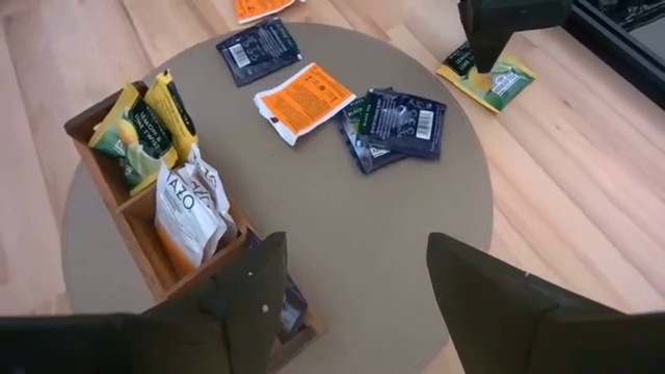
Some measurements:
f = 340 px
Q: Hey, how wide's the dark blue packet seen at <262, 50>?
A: Around 7.4 centimetres, I'd say.
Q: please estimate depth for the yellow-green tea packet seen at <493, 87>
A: Estimated at 31.9 centimetres.
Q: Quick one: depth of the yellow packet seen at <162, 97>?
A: Approximately 25.6 centimetres.
